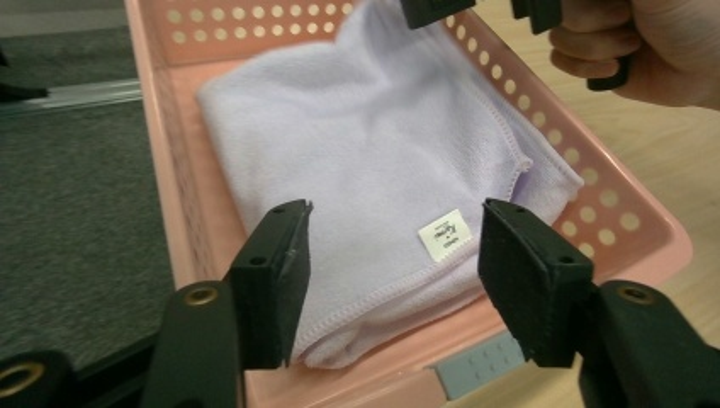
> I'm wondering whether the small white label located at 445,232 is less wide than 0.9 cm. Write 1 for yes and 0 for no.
0
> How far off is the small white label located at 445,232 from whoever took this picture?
20.7 cm
